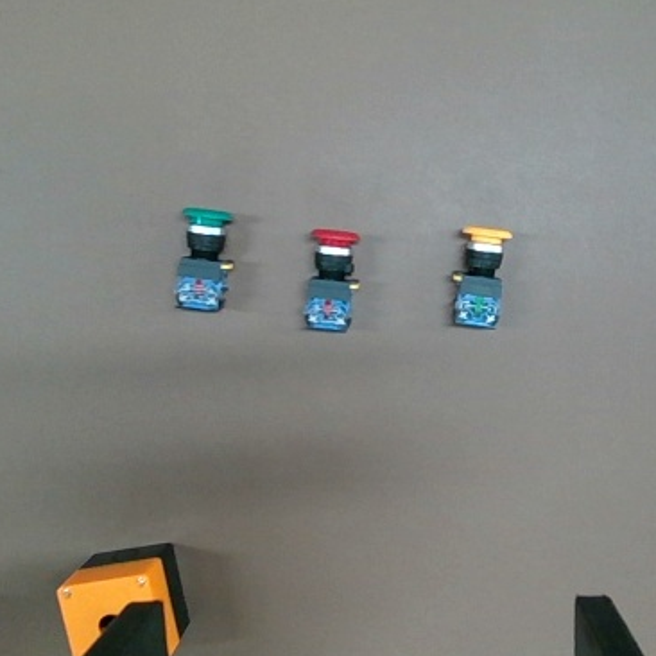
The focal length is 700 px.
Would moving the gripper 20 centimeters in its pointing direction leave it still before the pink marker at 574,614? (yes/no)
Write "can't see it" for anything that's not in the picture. can't see it
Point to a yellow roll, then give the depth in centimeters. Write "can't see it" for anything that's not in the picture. can't see it
